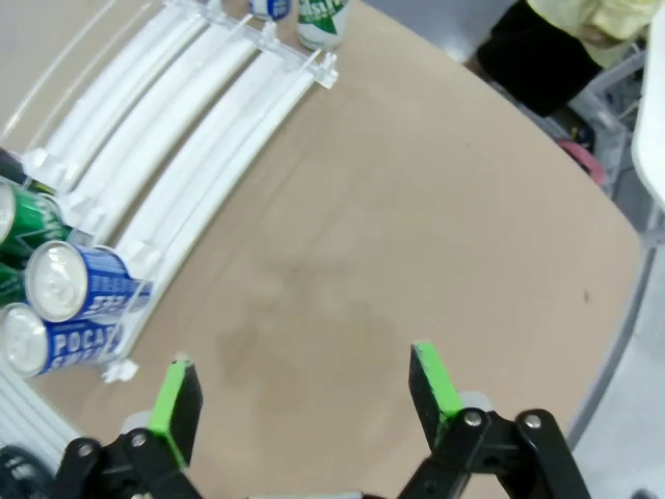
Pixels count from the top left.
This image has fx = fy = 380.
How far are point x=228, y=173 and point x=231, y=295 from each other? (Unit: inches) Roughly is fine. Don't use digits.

Five inches.

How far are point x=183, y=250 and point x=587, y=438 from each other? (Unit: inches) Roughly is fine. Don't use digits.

Seventy-one inches.

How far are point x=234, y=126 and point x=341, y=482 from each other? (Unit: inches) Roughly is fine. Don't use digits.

Fifteen inches.

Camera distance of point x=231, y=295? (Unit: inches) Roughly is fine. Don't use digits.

Fourteen inches.

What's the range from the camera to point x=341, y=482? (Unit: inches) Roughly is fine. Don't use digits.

Thirteen inches.

